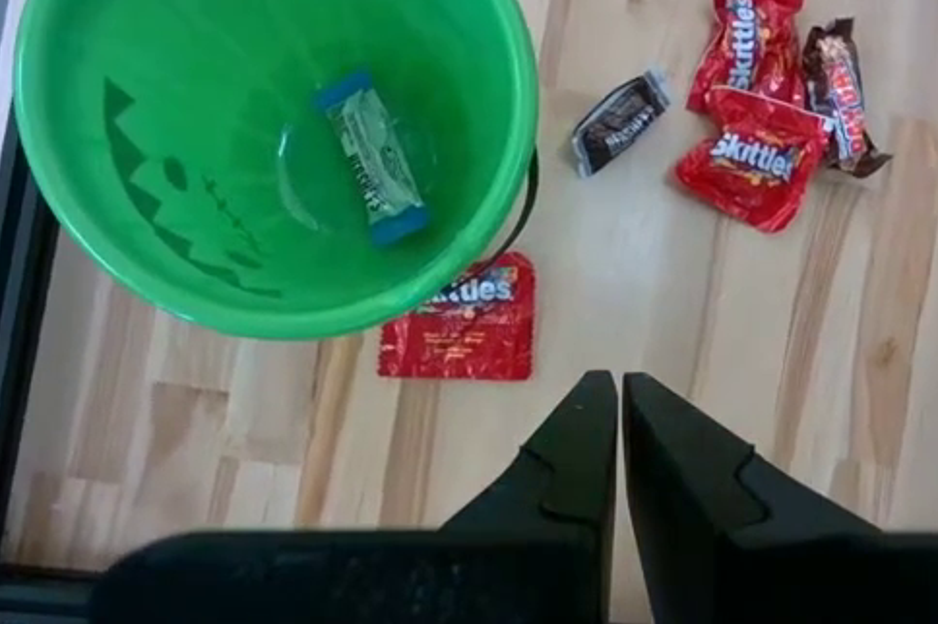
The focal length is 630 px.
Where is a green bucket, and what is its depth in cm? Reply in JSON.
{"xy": [190, 31], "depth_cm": 25.6}
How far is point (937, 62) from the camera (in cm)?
39.0
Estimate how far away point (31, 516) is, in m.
0.32
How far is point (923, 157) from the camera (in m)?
0.39
